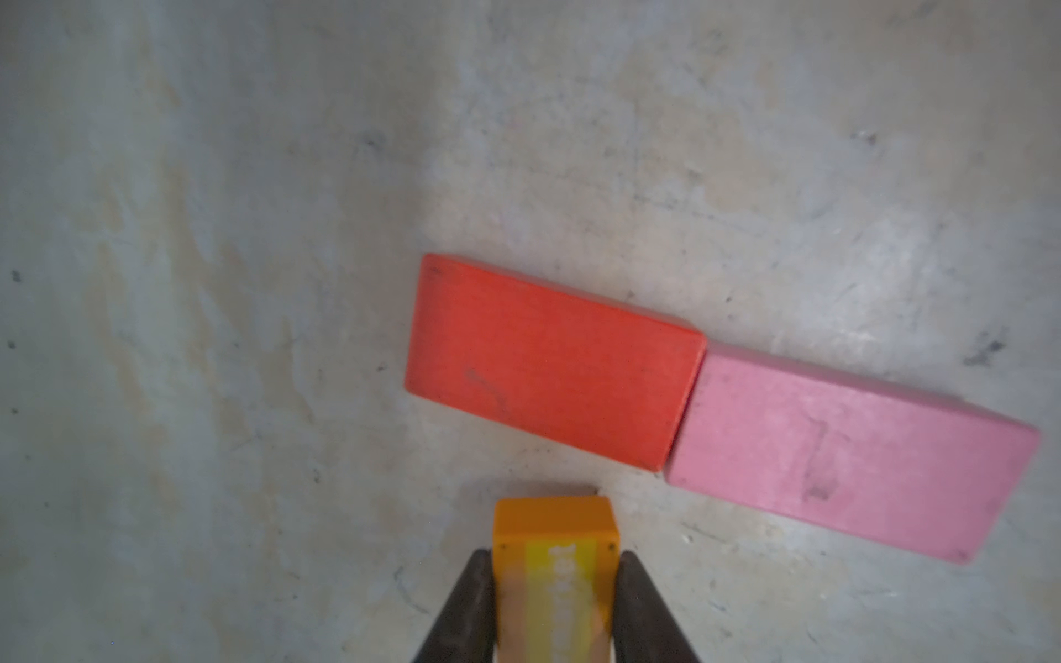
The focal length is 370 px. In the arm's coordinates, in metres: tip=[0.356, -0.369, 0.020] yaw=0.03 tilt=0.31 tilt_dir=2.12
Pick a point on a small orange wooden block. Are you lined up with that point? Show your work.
Small orange wooden block: pixel (554, 535)
Spot straight below the gripper: (541, 557)
Gap right in the picture: about 0.005 m
Gap up in the picture: about 0.016 m
Picture right, in the arm's axes = (cos(yaw), sin(yaw)) = (cos(0.03), sin(0.03)) = (1.000, 0.030)
Picture up, in the arm's axes = (-sin(yaw), cos(yaw)) = (-0.030, 1.000)
Move = gap right * picture right + gap up * picture up = 0.005 * (1.000, 0.030) + 0.016 * (-0.030, 1.000) = (0.005, 0.016) m
New position = tip + move = (0.356, -0.369) + (0.005, 0.016) = (0.361, -0.353) m
Length of the move = sqrt(0.005^2 + 0.016^2) = 0.017 m
Lined up (within 0.02 m)? 0.017 < 0.02, so yes
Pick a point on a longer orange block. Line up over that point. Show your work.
Longer orange block: pixel (576, 367)
Spot straight below the gripper: (541, 557)
Gap right in the picture: about 0.009 m
Gap up in the picture: about 0.050 m
Picture right, in the arm's axes = (cos(yaw), sin(yaw)) = (cos(0.03), sin(0.03)) = (1.000, 0.030)
Picture up, in the arm's axes = (-sin(yaw), cos(yaw)) = (-0.030, 1.000)
Move = gap right * picture right + gap up * picture up = 0.009 * (1.000, 0.030) + 0.050 * (-0.030, 1.000) = (0.007, 0.050) m
New position = tip + move = (0.356, -0.369) + (0.007, 0.050) = (0.363, -0.319) m
Length of the move = sqrt(0.007^2 + 0.050^2) = 0.050 m
Already lined up (within 0.02 m)? 0.050 >= 0.02, so no
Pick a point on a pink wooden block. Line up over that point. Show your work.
Pink wooden block: pixel (882, 461)
Spot straight below the gripper: (541, 557)
Gap right in the picture: about 0.066 m
Gap up in the picture: about 0.034 m
Picture right, in the arm's axes = (cos(yaw), sin(yaw)) = (cos(0.03), sin(0.03)) = (1.000, 0.030)
Picture up, in the arm's axes = (-sin(yaw), cos(yaw)) = (-0.030, 1.000)
Move = gap right * picture right + gap up * picture up = 0.066 * (1.000, 0.030) + 0.034 * (-0.030, 1.000) = (0.065, 0.036) m
New position = tip + move = (0.356, -0.369) + (0.065, 0.036) = (0.421, -0.333) m
Length of the move = sqrt(0.065^2 + 0.036^2) = 0.074 m
Already lined up (within 0.02 m)? 0.074 >= 0.02, so no
